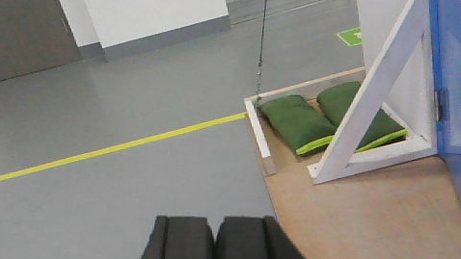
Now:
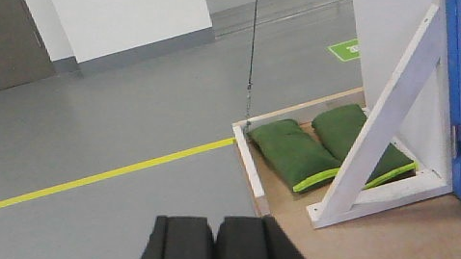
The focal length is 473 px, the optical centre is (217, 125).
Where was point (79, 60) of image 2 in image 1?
[104, 45]
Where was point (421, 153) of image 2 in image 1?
[411, 120]
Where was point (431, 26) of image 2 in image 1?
[416, 3]
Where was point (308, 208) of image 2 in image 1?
[308, 167]
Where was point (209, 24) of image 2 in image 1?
[226, 13]
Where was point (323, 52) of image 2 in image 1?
[332, 38]
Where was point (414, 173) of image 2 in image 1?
[404, 138]
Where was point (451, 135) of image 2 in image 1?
[434, 101]
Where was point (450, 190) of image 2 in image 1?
[435, 152]
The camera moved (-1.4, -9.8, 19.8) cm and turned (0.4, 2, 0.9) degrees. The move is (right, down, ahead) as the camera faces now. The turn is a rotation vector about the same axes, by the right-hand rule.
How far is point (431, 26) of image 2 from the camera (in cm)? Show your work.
Same point in image 1: (416, 3)
Lens distortion: small
Corrected for the turn = (416, 3) rotated by (-0.4, -2, -0.9) degrees = (395, 5)
Shift in x = 395 - 431 = -36 px
Pixels from centre = 395 - 217 = 178 px
Depth = (focal length * move right - pixels from centre * move ahead) / shift = (473 * (-1.4) - 178 * 19.8) / (-36) = (-662.2 - 3524.4) / (-36) = -4186.6 / (-36) = 116.3 cm
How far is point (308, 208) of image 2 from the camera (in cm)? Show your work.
Same point in image 1: (308, 167)
Lens distortion: small
Corrected for the turn = (308, 167) rotated by (-0.4, -2, -0.9) degrees = (292, 169)
Shift in y = 169 - 208 = -39 px
Pixels from centre = 169 - 125 = 44 px
Depth = (focal length * move down - pixels from centre * move ahead) / shift = (473 * (-9.8) - 44 * 19.8) / (-39) = (-4635.4 - 871.2) / (-39) = -5506.6 / (-39) = 141.2 cm
